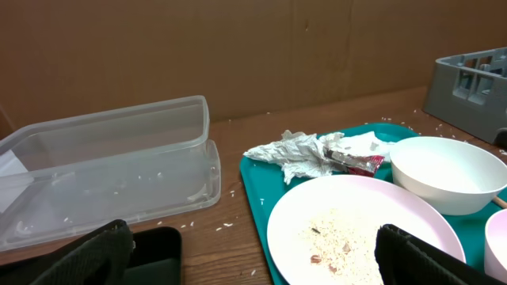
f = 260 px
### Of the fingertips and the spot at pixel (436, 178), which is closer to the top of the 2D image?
The spot at pixel (436, 178) is closer to the top edge than the fingertips.

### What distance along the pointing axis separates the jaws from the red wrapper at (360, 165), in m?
The forward offset of the red wrapper at (360, 165) from the gripper's fingertips along the gripper's axis is 0.225m.

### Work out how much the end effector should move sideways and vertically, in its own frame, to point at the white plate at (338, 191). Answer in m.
To center the white plate at (338, 191) on the tool axis, the gripper moves 0.108m right and 0.128m down.

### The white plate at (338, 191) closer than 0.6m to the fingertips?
Yes

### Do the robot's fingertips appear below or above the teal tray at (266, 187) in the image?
The robot's fingertips appear below the teal tray at (266, 187) in the image.

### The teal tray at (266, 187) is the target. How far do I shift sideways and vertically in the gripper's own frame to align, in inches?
To center the teal tray at (266, 187) on the tool axis, the gripper moves 0.7in right and 6.0in down.

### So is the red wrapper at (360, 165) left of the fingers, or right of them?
Relative to the end effector, the red wrapper at (360, 165) falls on the right.

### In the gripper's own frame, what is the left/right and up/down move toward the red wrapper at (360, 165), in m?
Aligning the claw with the red wrapper at (360, 165) in the gripper frame takes 0.142m right and 0.106m down.

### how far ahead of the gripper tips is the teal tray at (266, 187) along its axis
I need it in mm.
The axial distance from the jaws to the teal tray at (266, 187) is 240mm.

